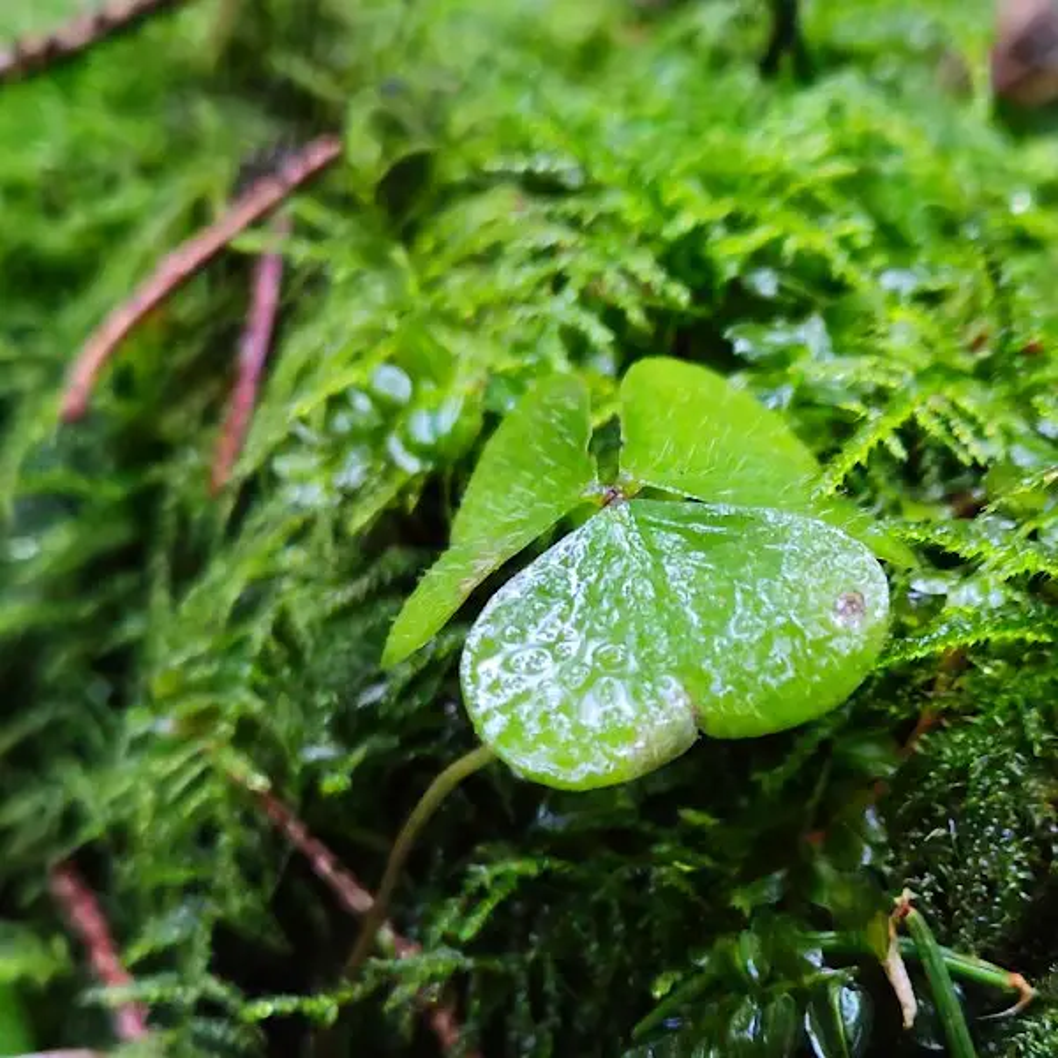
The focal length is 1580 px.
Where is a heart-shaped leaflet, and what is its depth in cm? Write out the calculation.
Position in the image: (669, 637)
Endpoints: (464, 697), (884, 577)
Apparent span = sqrt((884 - 464)**2 + (697 - 577)**2) = 437 px
Real span ~ 1.8 cm
Distance from the camera = focal length * real span / apparent span = 1580 * 1.8 / 437 = 6.5 cm
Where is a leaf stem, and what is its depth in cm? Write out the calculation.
Position in the image: (408, 845)
Endpoints: (346, 974), (478, 746)
Apparent span = sqrt((478 - 346)**2 + (974 - 746)**2) = 263 px
Real span ~ 1.3 cm
Distance from the camera = focal length * real span / apparent span = 1580 * 1.3 / 263 = 7.8 cm
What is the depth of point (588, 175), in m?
0.098
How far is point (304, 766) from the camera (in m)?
0.085
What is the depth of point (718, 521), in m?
0.069
